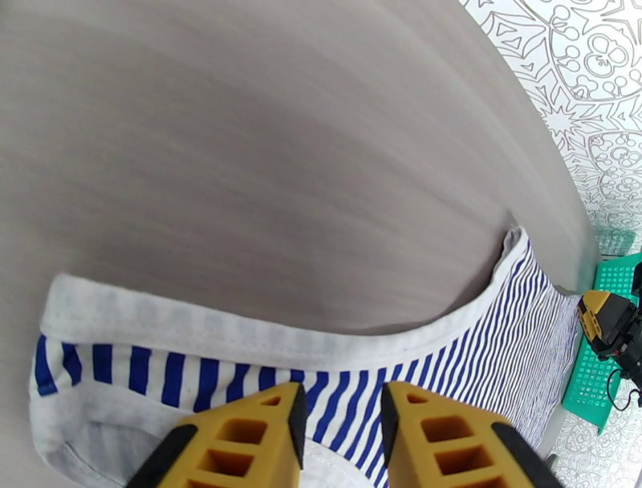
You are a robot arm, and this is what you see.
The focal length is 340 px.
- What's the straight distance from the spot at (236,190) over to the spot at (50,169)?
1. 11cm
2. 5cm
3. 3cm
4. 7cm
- 2
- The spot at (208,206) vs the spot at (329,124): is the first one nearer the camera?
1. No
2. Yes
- 2
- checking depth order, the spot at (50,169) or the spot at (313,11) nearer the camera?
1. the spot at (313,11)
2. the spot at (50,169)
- 2
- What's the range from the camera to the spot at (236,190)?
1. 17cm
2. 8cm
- 2
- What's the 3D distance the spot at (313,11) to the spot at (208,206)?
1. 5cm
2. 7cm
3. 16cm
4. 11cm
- 2
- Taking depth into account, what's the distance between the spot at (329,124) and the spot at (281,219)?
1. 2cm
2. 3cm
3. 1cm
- 2
